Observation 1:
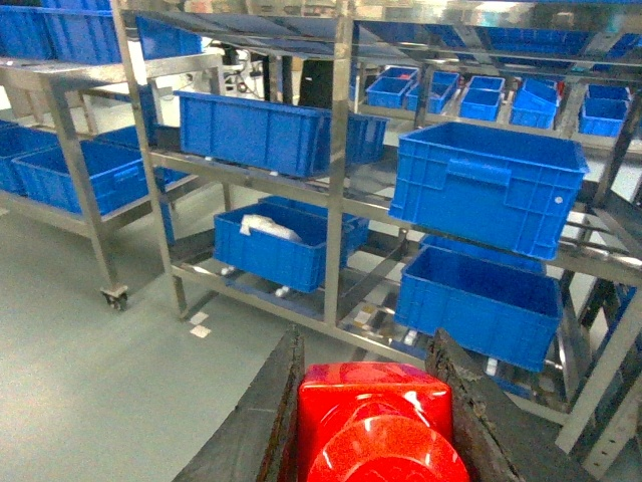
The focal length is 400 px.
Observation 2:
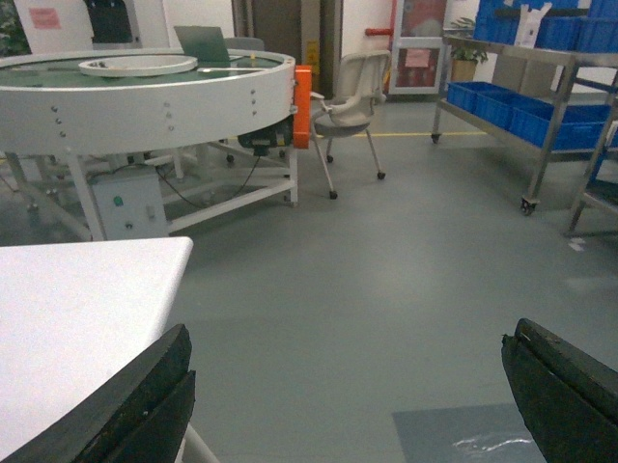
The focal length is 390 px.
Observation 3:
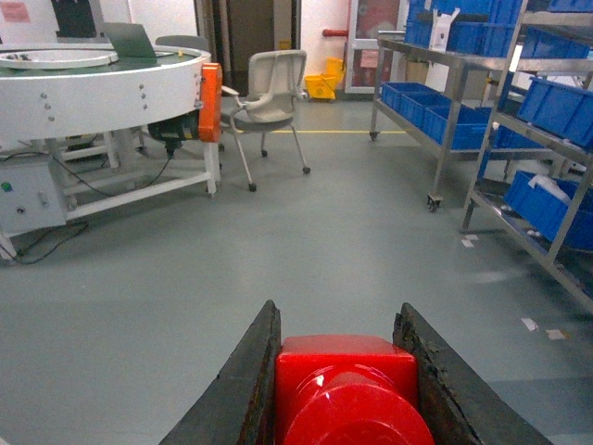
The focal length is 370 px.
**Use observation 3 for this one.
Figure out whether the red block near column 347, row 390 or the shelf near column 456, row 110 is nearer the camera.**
The red block

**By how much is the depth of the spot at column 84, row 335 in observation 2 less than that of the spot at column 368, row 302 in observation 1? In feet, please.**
3.1 feet

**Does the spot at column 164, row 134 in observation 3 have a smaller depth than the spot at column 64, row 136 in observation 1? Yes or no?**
No

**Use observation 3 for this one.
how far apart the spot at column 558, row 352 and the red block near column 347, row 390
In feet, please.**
About 5.7 feet

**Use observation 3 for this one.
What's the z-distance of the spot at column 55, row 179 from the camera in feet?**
About 5.7 feet

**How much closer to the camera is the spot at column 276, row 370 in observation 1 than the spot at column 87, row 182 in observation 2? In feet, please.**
4.8 feet

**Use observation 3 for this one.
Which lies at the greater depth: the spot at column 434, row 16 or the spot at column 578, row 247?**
The spot at column 434, row 16

